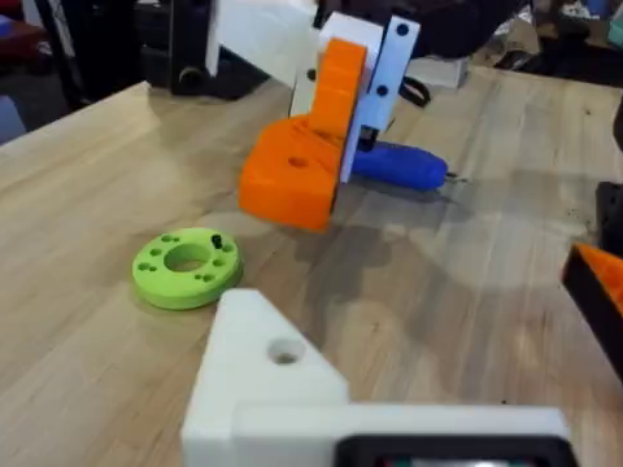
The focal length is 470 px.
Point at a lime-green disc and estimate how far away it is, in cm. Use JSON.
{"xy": [187, 263], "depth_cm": 42.2}
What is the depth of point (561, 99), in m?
0.787
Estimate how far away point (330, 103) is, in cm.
22.7
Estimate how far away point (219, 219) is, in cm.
48.3
